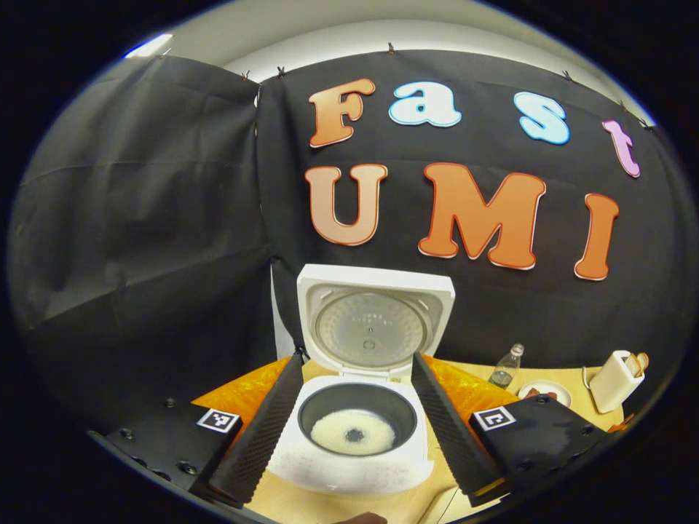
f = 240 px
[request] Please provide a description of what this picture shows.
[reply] A fisheye view shows a gripper with black and orange fingers in front of an open white rice cooker on a table, with colourful letters spelling "Fast UMI" on a black curtain behind it.
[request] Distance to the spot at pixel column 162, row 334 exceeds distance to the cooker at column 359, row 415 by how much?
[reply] 13.3 centimeters
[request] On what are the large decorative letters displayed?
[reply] On a black curtain
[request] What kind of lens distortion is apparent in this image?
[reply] Wide-angle fisheye distortion
